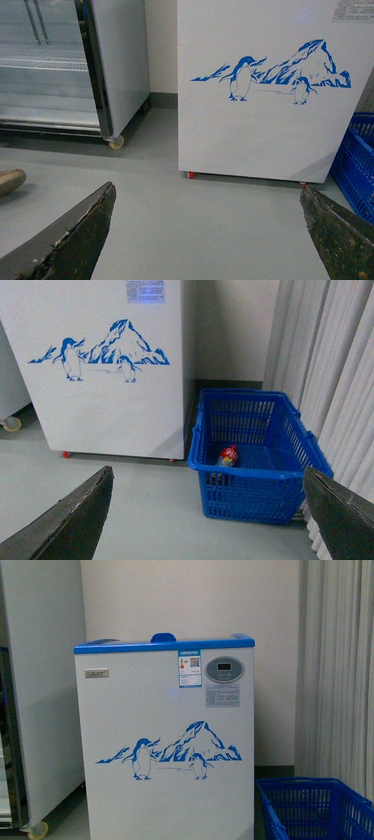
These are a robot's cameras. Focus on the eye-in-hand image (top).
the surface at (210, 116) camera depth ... 721 mm.
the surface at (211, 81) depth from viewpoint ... 658 mm.
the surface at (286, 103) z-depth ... 660 mm.
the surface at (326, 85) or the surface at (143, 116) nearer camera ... The surface at (326, 85).
